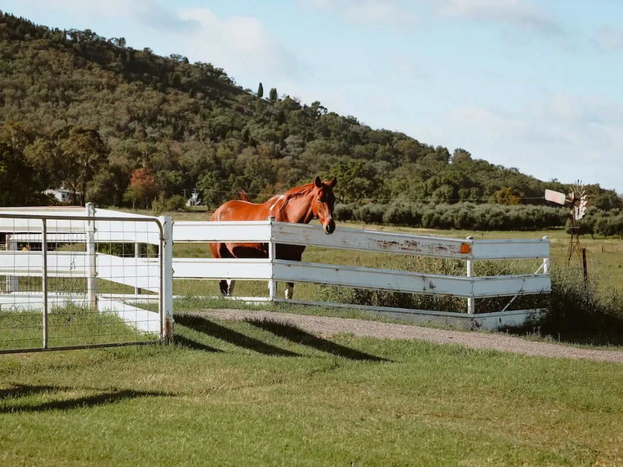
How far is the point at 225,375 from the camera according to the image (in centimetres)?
781

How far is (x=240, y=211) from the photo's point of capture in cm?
1495

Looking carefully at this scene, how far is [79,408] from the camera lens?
250 inches

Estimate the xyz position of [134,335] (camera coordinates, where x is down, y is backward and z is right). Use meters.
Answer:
(1.29, -9.42, -2.24)

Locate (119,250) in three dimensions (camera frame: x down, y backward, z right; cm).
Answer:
(48, -2134, -551)

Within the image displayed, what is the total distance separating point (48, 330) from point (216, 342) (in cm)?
221

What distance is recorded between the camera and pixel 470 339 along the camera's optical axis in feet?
36.1

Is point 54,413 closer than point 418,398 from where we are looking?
Yes

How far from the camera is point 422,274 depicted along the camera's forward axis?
12.9 metres

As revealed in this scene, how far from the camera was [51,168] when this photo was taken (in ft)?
233

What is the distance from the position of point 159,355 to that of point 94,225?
9.88 feet

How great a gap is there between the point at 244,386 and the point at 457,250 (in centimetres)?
688

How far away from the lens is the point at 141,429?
5727 mm

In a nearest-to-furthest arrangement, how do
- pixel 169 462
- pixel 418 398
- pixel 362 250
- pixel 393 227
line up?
pixel 169 462 < pixel 418 398 < pixel 362 250 < pixel 393 227

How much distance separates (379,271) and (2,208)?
670 centimetres

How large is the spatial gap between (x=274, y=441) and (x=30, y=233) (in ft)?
28.8

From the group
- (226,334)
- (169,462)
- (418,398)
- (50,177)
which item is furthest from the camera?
(50,177)

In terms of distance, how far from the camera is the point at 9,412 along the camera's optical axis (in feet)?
20.4

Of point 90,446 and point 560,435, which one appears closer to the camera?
point 90,446

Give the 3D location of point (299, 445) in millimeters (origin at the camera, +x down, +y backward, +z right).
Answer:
(1573, -5550, -87)

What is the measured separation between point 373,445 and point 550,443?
1506mm

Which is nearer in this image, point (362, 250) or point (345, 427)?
point (345, 427)

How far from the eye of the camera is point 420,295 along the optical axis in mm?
13758
